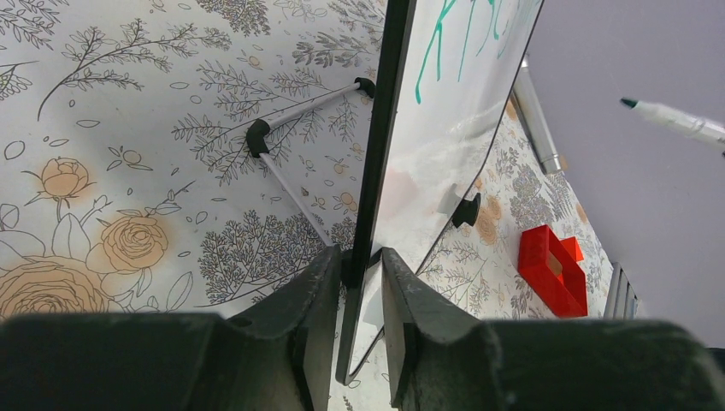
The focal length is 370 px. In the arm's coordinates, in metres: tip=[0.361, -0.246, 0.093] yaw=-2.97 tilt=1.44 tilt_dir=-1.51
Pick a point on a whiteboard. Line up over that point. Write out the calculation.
Whiteboard: pixel (469, 34)
Going straight down, the gripper lands at: (358, 255)
Error right in the picture ≈ 0.003 m
Error up in the picture ≈ 0.075 m
Picture right, in the arm's axes = (cos(yaw), sin(yaw)) = (cos(-2.97), sin(-2.97)) = (-0.985, -0.171)
Picture up, in the arm's axes = (-sin(yaw), cos(yaw)) = (0.171, -0.985)
Move = error right × picture right + error up × picture up = 0.003 × (-0.985, -0.171) + 0.075 × (0.171, -0.985) = (0.010, -0.074) m
New position = tip + move = (0.361, -0.246) + (0.010, -0.074) = (0.371, -0.320) m
Distance to move = √(0.010² + (-0.074)²) = 0.075 m
Lined up to begin with (within 0.02 m)? 0.075 ≥ 0.02, so no
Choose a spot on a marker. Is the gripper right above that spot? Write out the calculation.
Marker: pixel (701, 128)
Going straight down, the gripper lands at: (358, 255)
Error right in the picture ≈ 0.106 m
Error up in the picture ≈ 0.055 m
Picture right, in the arm's axes = (cos(yaw), sin(yaw)) = (cos(-2.97), sin(-2.97)) = (-0.985, -0.171)
Picture up, in the arm's axes = (-sin(yaw), cos(yaw)) = (0.171, -0.985)
Move = error right × picture right + error up × picture up = 0.106 × (-0.985, -0.171) + 0.055 × (0.171, -0.985) = (-0.095, -0.072) m
New position = tip + move = (0.361, -0.246) + (-0.095, -0.072) = (0.266, -0.318) m
Distance to move = √((-0.095)² + (-0.072)²) = 0.119 m
Lined up (within 0.02 m)? 0.119 ≥ 0.02, so no
